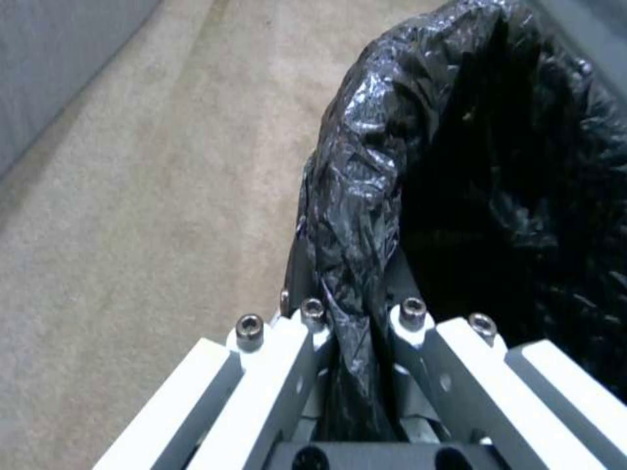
<question>Need the farther of the surface at [46, 202] and the surface at [144, 36] from the camera.</question>
<answer>The surface at [144, 36] lies farther out.</answer>
<question>I want to know how far the surface at [113, 386] is from the camera. Give it in cm.</question>
<answer>38.2 cm.</answer>
<question>Measure the straight-line distance from the surface at [326, 300] to the surface at [46, 202]. Give it in cm.</question>
<answer>That's roughly 56.4 cm.</answer>
<question>Less than 18 cm from the camera: is that where the surface at [290, 344] is? Answer yes or no.</question>
<answer>yes</answer>
<question>What distance is the surface at [326, 300] from the camera at, in cm?</question>
<answer>The surface at [326, 300] sits about 9.9 cm away.</answer>
